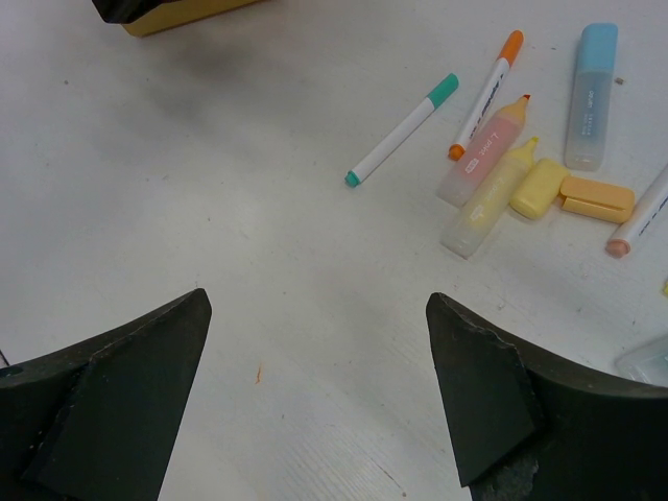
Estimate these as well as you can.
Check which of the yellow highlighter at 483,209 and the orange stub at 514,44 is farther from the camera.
the orange stub

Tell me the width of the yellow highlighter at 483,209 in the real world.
2.2 cm

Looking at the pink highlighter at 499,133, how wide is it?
2.4 cm

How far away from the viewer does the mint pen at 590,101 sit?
28.7 cm

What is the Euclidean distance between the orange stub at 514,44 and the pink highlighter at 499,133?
8.7 cm

